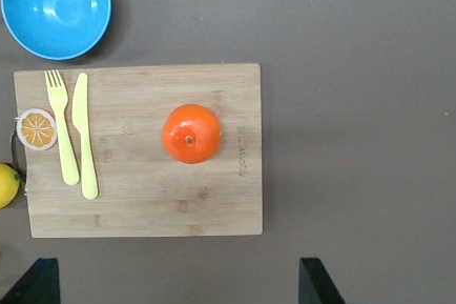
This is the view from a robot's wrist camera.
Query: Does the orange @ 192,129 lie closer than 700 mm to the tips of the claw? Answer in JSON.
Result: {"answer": true}
